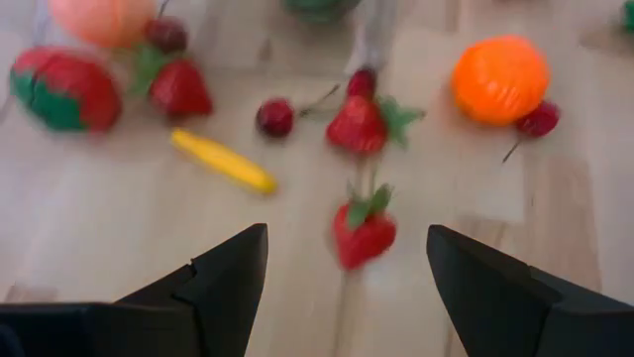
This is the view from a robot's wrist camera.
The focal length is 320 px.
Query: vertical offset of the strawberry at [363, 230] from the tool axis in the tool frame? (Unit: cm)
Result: 2.1 cm down
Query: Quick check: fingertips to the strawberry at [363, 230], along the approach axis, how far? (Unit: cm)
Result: 4.4 cm
